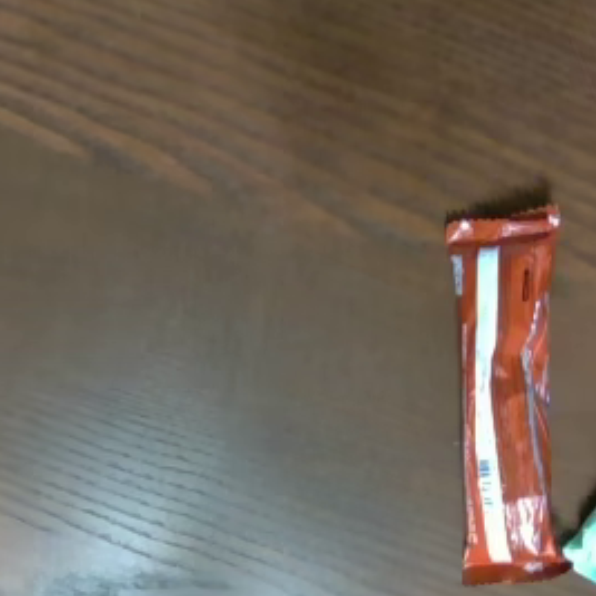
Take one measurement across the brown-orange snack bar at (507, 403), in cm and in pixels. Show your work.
True size ≈ 17.7 cm
Edge pixels: (503, 220), (512, 582)
Size in the image = sqrt((512 - 503)^2 + (582 - 220)^2) = 362 px
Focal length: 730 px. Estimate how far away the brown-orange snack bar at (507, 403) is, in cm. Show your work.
Distance from the camera = focal length * true size / size in the image = 730 * 17.7 / 362 = 35.7 cm
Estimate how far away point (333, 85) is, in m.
0.344
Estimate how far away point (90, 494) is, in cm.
35.9
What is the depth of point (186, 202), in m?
0.347
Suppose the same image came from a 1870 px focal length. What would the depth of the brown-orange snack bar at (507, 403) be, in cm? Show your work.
Distance from the camera = focal length * true size / size in the image = 1870 * 17.7 / 362 = 91.4 cm
